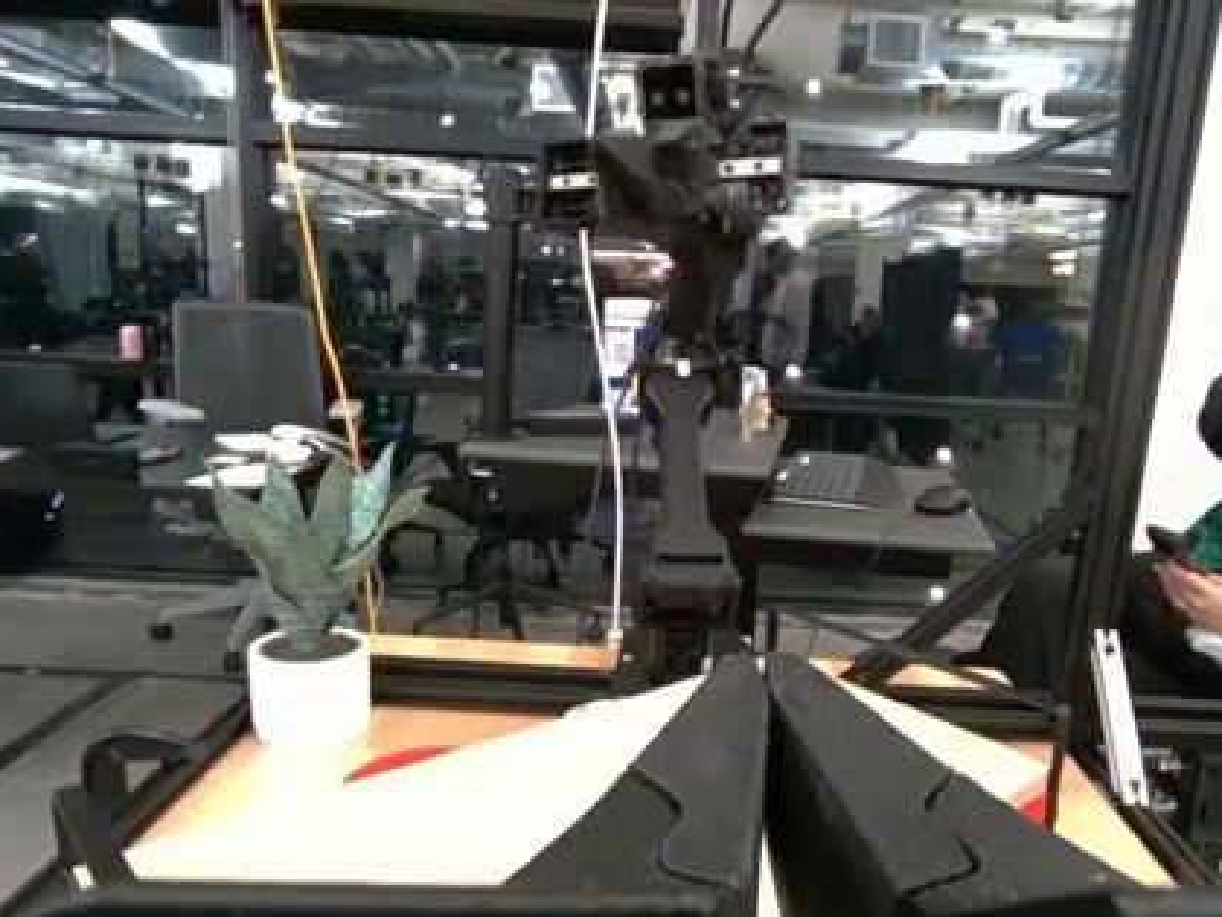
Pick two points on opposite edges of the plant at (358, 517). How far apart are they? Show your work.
True size: about 15.6 cm
Edge pixels: (258, 566), (418, 489)
Apparent size = sqrt((418 - 258)^2 + (566 - 489)^2) = 178 px
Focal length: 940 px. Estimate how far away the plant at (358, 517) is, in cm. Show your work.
Depth = focal length * true size / apparent size = 940 * 15.6 / 178 = 82.4 cm
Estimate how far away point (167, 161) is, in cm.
356.2
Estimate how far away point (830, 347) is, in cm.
354.9
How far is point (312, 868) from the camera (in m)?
0.376
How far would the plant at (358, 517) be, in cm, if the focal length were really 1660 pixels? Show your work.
Depth = focal length * true size / apparent size = 1660 * 15.6 / 178 = 145.5 cm
